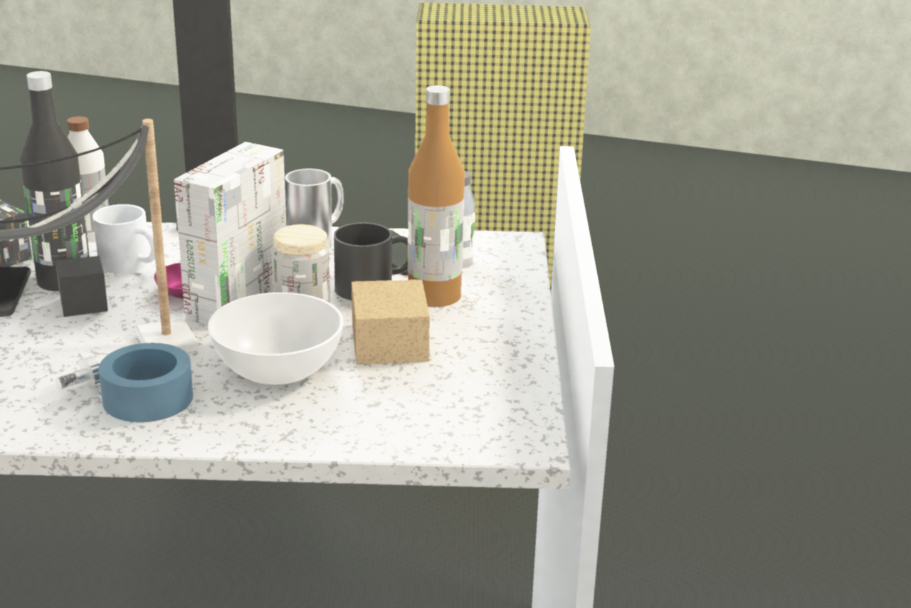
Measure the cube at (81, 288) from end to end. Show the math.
Real span ~ 7.9 cm
Edge pixels: (78, 257), (85, 314)
Apparent span = sqrt((85 - 78)**2 + (314 - 257)**2) = 57 px
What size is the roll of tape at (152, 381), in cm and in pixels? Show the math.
Real span ~ 10.5 cm
Edge pixels: (100, 387), (191, 377)
Apparent span = sqrt((191 - 100)**2 + (387 - 377)**2) = 92 px
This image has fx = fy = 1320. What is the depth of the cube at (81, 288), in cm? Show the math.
Distance = focal length * real span / apparent span = 1320 * 7.9 / 57 = 182.9 cm
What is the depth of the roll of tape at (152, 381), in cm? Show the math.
Distance = focal length * real span / apparent span = 1320 * 10.5 / 92 = 150.7 cm
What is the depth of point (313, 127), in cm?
471.2
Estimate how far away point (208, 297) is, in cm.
174.2
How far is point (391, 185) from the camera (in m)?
4.241
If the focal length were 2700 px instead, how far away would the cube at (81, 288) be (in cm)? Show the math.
Distance = focal length * real span / apparent span = 2700 * 7.9 / 57 = 374.2 cm
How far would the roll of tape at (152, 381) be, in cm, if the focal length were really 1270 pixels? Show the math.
Distance = focal length * real span / apparent span = 1270 * 10.5 / 92 = 144.9 cm
